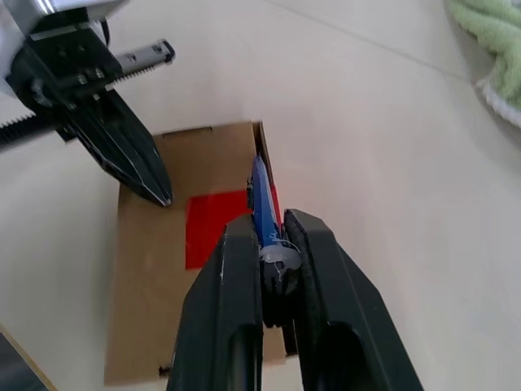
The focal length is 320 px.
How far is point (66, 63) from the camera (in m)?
0.16
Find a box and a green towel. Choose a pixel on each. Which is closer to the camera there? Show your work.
Box: at (165, 243), depth ≈ 18.3 cm
Green towel: at (492, 20), depth ≈ 28.1 cm
Compare the depths: 18.3 < 28.1
Closer: box
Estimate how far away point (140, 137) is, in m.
0.18
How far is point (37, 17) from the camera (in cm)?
14.3
